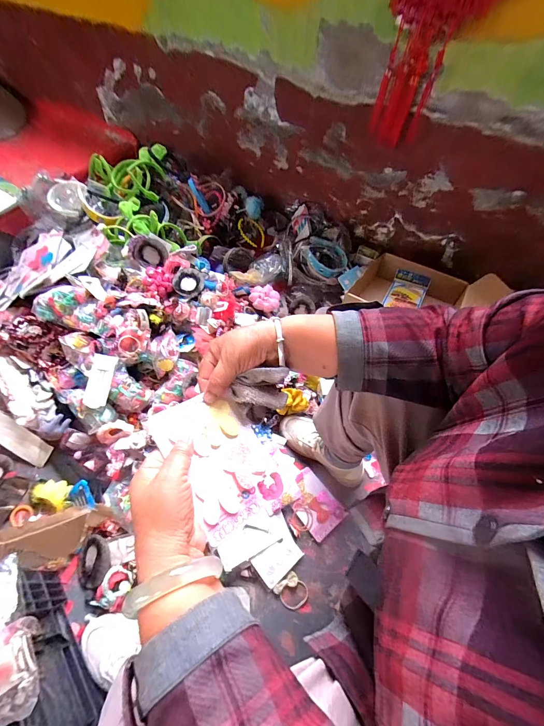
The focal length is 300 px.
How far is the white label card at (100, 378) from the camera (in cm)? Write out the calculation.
Opposite edges: (106, 355), (93, 409)
Real size ≈ 13.9 cm
Size in the image = √((106 − 93)² + (409 − 355)²) = 56 px
Distance from the camera = focal length × real size ÷ size in the image = 300 × 13.9 ÷ 56 = 74.5 cm
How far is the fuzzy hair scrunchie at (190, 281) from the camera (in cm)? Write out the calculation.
Opposite edges: (172, 283), (204, 283)
Real size ≈ 9.8 cm
Size in the image = 204 − 172 = 32 px
Distance from the camera = focal length × real size ÷ size in the image = 300 × 9.8 ÷ 32 = 91.9 cm
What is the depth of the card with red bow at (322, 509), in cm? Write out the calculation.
Opposite edges: (296, 476), (338, 524)
Real size ≈ 15.1 cm
Size in the image = √((338 − 296)² + (524 − 476)²) = 64 px
Distance from the camera = focal length × real size ÷ size in the image = 300 × 15.1 ÷ 64 = 70.8 cm
